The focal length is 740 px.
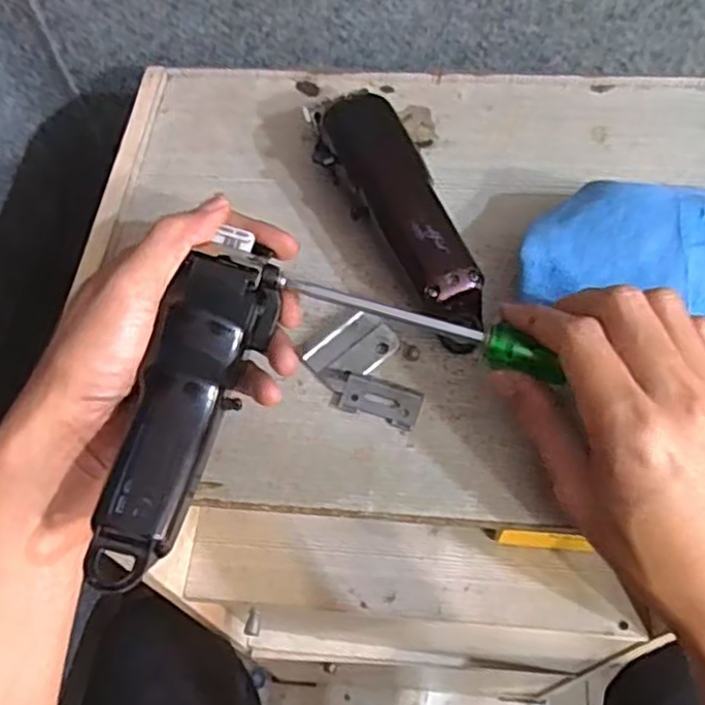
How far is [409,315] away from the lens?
40.2cm

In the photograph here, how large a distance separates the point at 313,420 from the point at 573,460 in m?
0.130

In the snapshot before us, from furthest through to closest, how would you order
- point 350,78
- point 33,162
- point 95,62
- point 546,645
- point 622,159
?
point 546,645
point 33,162
point 95,62
point 350,78
point 622,159

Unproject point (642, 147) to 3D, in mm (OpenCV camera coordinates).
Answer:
(178, -126, 453)

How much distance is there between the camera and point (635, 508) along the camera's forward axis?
0.292 metres

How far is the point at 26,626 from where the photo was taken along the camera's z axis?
33.2cm

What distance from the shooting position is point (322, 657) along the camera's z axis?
2.782 feet

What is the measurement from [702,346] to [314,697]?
0.991m

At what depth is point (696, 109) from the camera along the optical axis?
0.462 metres

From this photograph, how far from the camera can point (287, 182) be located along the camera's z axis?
1.501 ft

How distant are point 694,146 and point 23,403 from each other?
404mm

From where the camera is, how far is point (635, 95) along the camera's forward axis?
1.543 ft

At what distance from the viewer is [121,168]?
45.7 cm

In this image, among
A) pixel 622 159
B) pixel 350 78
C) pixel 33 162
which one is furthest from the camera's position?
pixel 33 162

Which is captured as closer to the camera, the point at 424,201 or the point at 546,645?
the point at 424,201

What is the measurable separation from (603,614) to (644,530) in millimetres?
325

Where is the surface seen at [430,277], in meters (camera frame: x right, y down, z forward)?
(0.040, -0.038, 0.374)

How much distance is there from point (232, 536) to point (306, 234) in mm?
306

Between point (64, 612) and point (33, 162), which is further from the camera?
point (33, 162)

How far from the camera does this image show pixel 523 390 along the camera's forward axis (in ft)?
1.128

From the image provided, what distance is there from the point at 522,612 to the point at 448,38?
1.429 feet

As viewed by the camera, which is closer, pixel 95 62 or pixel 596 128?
pixel 596 128

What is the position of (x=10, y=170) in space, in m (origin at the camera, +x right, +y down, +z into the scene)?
(-0.276, -0.147, 0.594)
